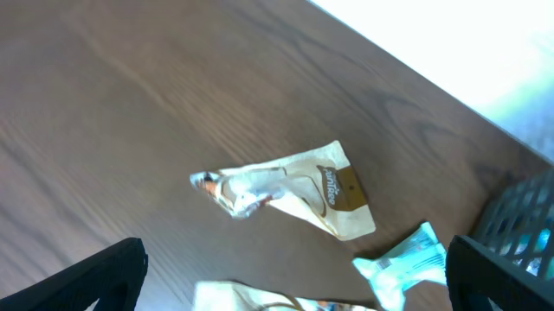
[request] Estimate the camera's range to the spot at pixel x=123, y=155. Report lengths in centimeters.
[reply] 40.1cm.
[request] More than 20cm between the camera and the teal packet? It may not be in the frame, in which case answer "NOT_FOUND".
[reply] Yes.
[request] Find a cream packet. Give the pixel, then the depth in centimeters. It may not be in the frame, in which case answer "NOT_FOUND".
[reply] x=294, y=194, 34.9cm
